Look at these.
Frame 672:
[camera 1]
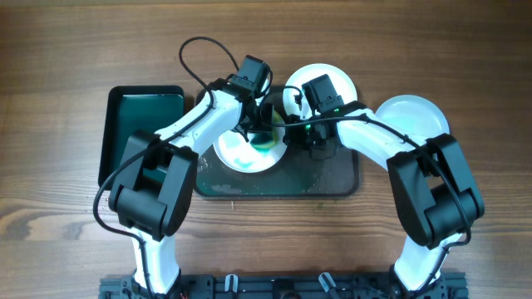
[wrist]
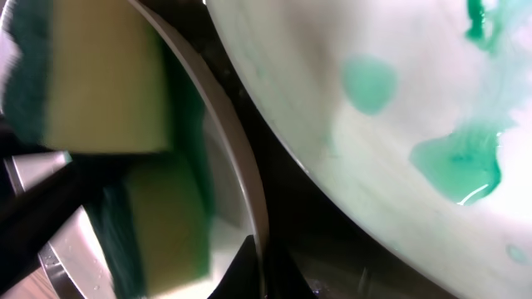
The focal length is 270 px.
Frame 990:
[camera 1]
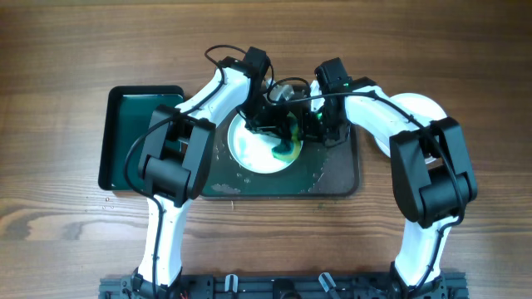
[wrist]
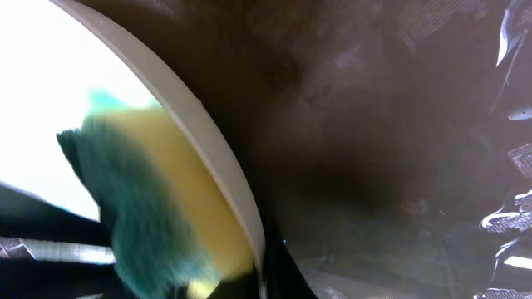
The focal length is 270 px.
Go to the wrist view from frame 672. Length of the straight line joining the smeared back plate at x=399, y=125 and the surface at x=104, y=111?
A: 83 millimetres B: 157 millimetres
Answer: A
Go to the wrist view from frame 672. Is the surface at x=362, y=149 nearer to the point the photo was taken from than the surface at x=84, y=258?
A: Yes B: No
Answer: A
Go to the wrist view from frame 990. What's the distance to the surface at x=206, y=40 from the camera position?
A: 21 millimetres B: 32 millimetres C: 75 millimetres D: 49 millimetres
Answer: C
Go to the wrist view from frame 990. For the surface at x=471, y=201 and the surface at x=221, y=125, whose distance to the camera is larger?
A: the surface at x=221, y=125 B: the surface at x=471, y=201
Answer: A
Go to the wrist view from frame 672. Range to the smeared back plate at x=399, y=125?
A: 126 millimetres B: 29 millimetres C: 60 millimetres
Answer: C
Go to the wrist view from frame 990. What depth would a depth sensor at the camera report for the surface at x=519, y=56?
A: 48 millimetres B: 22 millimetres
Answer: A
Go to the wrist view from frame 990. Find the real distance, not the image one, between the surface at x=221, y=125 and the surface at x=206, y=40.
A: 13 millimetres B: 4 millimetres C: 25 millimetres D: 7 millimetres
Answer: C
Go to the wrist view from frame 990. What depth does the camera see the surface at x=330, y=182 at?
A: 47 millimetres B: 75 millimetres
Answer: B
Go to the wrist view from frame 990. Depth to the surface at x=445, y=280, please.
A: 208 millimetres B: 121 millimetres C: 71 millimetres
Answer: C
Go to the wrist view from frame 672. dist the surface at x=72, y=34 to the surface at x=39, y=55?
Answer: 11 millimetres.
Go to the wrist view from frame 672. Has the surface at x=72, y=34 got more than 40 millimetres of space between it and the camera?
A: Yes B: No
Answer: A
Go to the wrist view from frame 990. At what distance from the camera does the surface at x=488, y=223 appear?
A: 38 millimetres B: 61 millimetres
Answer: B
